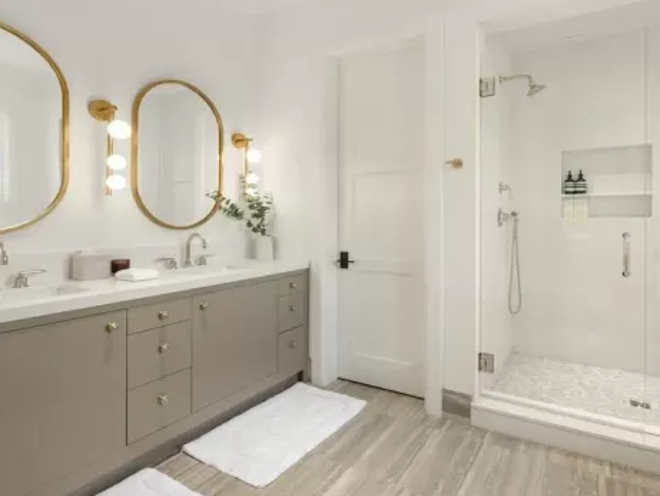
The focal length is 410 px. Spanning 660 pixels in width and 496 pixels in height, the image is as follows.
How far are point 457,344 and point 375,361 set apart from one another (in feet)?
2.35

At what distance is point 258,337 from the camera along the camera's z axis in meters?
2.60

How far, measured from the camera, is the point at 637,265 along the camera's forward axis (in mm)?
2784

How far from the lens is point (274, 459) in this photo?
2.09 metres

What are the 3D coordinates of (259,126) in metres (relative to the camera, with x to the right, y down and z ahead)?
(-0.52, -0.95, 3.19)

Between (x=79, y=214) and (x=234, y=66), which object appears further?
(x=234, y=66)

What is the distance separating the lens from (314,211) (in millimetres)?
2937

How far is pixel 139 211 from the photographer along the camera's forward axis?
8.57 ft

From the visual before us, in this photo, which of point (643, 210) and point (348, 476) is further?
point (643, 210)

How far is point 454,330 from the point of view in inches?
95.2

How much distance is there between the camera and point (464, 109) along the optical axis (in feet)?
7.47

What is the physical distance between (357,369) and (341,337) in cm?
25

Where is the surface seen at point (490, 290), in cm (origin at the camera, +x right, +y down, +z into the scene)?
(105, 27, 255)

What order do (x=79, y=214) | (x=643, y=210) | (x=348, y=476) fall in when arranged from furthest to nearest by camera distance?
(x=643, y=210) > (x=79, y=214) > (x=348, y=476)

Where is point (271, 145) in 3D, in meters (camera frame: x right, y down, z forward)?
(-0.43, -0.79, 3.12)

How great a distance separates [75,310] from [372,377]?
191 cm

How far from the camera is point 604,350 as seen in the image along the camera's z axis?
296 cm

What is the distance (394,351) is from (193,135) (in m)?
2.04

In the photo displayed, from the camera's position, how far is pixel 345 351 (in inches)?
121

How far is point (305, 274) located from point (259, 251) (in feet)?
1.32

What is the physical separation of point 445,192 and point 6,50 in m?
2.33

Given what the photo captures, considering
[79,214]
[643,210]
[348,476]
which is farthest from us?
[643,210]

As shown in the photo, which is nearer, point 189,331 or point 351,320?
point 189,331
